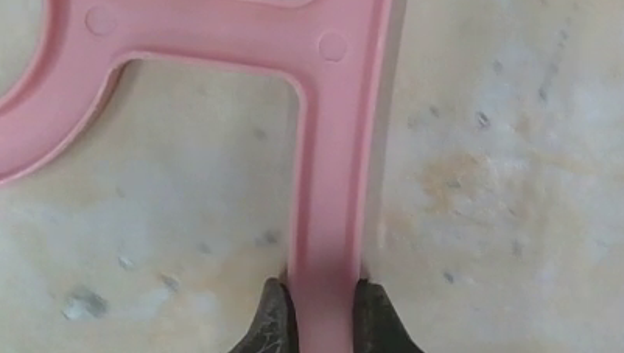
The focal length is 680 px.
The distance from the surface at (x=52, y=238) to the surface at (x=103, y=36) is 45 mm.
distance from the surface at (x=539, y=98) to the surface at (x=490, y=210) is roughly 27 mm
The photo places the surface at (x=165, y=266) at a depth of 150 mm.
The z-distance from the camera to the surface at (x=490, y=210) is 148 mm.
